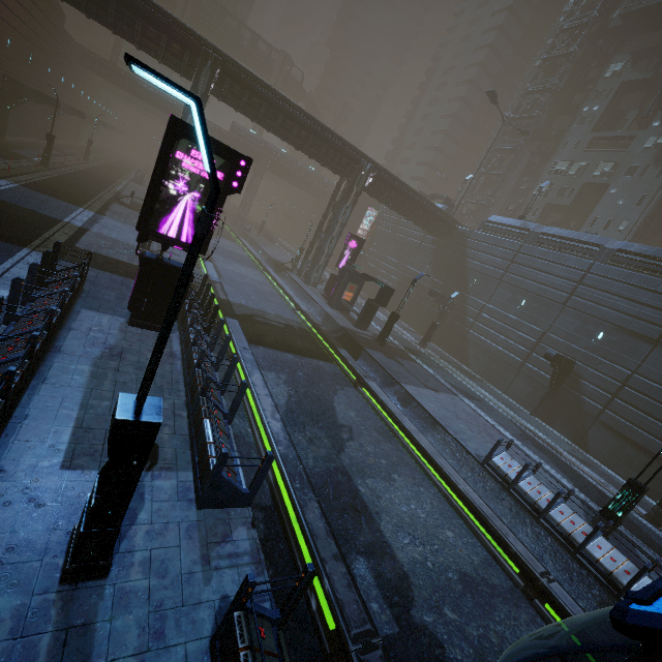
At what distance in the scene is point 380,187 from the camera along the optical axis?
98.4 ft

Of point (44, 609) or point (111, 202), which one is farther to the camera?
point (111, 202)

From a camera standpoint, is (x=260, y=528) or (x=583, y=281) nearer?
(x=260, y=528)

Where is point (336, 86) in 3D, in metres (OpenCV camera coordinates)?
(1.36, -58.34, 78.94)

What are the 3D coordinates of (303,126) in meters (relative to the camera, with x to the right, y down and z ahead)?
(-2.09, -15.56, 25.22)

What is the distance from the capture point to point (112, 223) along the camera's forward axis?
1988 centimetres

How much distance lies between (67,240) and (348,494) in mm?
15407

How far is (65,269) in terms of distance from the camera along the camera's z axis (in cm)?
1068

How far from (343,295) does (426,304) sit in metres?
13.5

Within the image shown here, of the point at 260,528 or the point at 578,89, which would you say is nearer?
the point at 260,528

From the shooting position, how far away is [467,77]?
6100 cm

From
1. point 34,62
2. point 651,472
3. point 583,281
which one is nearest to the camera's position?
point 651,472

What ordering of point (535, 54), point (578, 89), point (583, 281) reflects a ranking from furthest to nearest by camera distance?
1. point (535, 54)
2. point (578, 89)
3. point (583, 281)

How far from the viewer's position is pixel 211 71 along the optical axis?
21906 mm

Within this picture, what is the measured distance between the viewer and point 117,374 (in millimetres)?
7977

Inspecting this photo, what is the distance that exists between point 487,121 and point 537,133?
23.9 m

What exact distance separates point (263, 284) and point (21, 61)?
29.1 metres

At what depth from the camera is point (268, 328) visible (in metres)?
19.1

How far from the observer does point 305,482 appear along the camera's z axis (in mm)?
8117

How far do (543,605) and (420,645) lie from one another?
4601mm

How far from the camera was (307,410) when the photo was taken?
1280cm

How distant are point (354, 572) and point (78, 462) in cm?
599

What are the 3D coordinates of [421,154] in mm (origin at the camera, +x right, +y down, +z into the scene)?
(18064, -35199, 66062)
